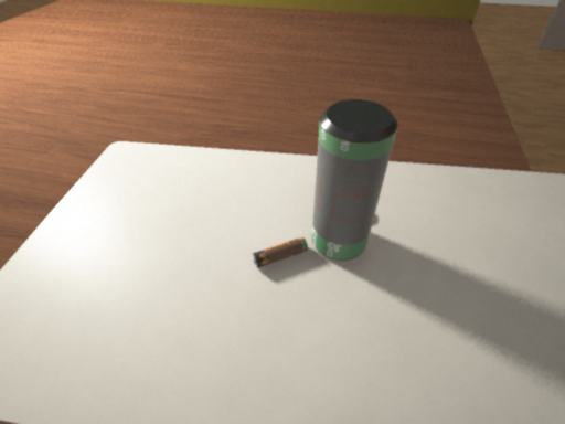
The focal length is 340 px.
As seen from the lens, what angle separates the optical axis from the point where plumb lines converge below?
45 deg.
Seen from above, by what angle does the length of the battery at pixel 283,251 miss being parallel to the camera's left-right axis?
23 deg.
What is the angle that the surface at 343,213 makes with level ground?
90 deg.
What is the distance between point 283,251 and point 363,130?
5 inches.
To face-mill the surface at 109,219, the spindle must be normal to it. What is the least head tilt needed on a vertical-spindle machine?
0 deg.
